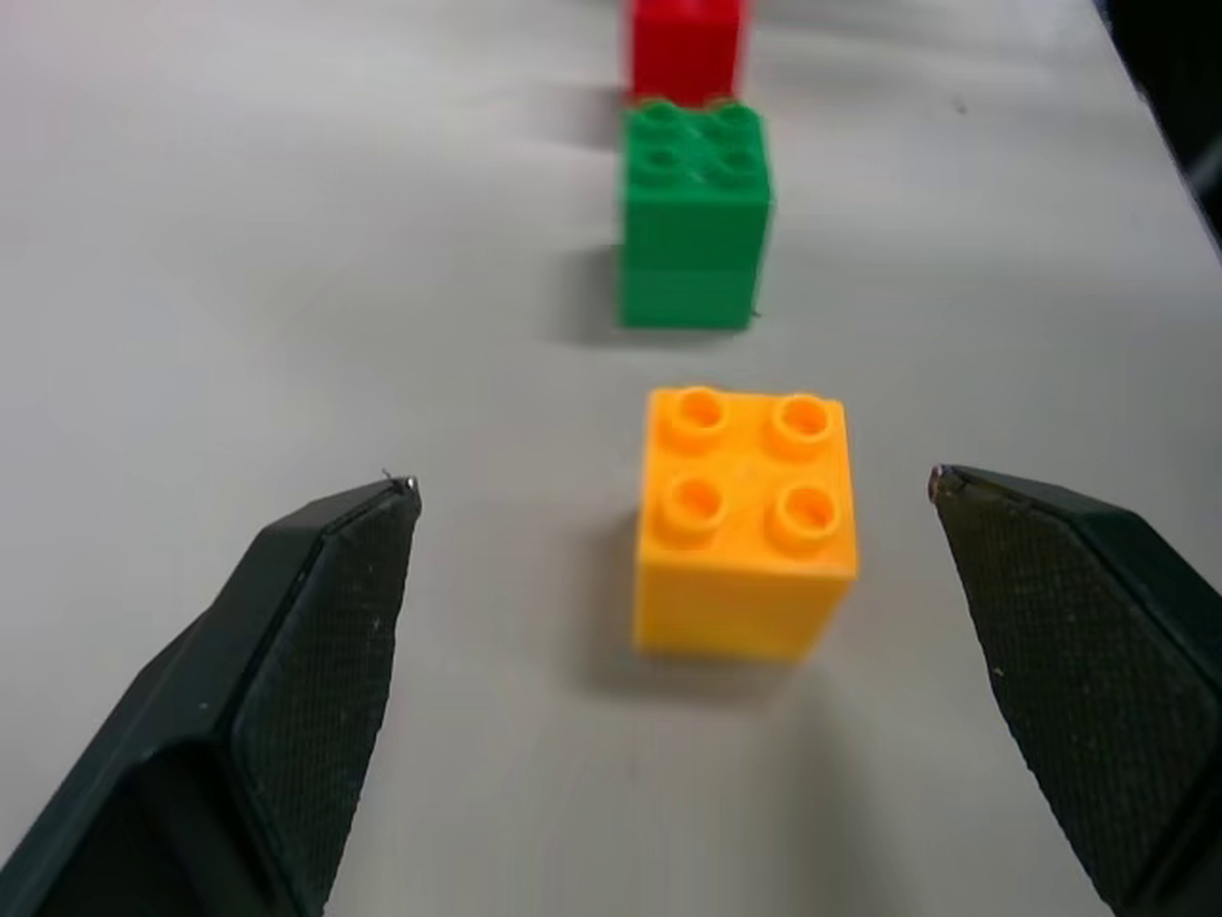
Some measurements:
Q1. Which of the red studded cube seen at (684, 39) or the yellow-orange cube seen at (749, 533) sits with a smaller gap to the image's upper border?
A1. the red studded cube

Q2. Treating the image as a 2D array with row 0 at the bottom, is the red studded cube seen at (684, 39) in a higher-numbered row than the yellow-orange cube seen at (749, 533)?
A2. yes

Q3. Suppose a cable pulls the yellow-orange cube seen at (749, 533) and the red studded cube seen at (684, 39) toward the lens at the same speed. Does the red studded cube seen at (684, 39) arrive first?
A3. no

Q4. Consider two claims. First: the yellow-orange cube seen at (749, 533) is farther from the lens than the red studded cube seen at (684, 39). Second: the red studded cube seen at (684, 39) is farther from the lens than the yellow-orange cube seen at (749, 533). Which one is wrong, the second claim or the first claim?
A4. the first claim

